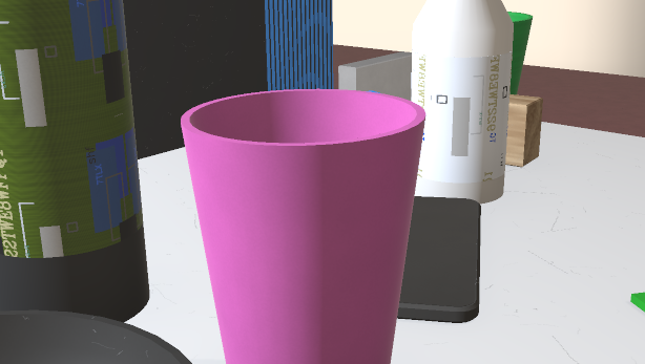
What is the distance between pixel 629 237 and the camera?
474 mm

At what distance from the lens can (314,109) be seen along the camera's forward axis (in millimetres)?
323

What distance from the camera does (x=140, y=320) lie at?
15.07 inches

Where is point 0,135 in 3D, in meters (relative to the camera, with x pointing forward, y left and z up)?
(0.338, 0.134, 0.019)

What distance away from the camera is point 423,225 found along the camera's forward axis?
0.474 m

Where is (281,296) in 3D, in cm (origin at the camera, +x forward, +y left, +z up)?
(26.7, 1.3, -3.7)

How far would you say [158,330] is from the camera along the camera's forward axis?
1.223 ft

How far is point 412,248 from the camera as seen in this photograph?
442 mm

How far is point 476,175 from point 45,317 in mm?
315

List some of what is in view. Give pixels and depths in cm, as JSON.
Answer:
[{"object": "bottle", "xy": [462, 82], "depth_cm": 50.5}, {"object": "cup", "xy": [306, 249], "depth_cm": 25.9}]

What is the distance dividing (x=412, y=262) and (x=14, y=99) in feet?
0.684

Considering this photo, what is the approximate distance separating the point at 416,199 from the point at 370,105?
0.691 ft

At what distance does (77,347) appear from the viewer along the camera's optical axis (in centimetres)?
27.8

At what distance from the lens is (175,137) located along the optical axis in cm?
208.6
